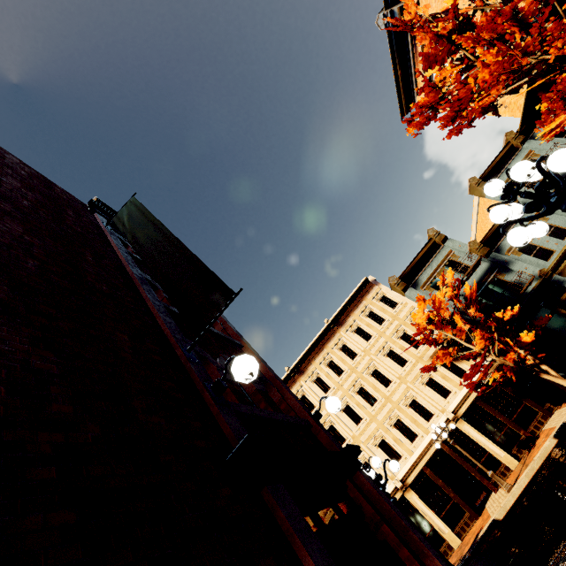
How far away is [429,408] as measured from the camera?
58.2ft

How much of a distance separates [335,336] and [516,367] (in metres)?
11.3

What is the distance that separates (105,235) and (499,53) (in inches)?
480

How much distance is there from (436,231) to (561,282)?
7889 millimetres

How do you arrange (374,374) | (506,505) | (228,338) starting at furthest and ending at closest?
(374,374) → (506,505) → (228,338)

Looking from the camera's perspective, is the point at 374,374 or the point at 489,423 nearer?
the point at 489,423

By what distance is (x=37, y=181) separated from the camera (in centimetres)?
608

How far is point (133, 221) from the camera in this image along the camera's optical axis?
20.8 ft

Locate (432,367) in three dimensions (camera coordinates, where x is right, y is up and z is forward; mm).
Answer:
(9017, -5111, 17125)

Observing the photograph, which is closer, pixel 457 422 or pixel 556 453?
pixel 556 453

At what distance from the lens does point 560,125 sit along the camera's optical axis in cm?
884

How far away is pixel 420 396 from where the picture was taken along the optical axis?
18.2 m

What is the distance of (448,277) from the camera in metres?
18.2

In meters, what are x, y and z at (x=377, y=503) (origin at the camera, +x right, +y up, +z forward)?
(1.45, -3.40, 4.36)

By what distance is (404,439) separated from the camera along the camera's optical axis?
17594 millimetres

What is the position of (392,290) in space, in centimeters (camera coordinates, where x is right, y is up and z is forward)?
(867, -60, 2245)

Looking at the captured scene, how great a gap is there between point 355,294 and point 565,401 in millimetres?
13251

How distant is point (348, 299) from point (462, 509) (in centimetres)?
1400

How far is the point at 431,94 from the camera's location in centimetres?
1095

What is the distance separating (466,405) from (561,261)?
35.0 ft

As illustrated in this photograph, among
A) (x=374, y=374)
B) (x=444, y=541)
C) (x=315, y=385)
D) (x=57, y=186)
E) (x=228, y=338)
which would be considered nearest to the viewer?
(x=228, y=338)

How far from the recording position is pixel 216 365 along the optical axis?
4.43 meters

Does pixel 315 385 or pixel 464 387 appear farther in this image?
pixel 315 385
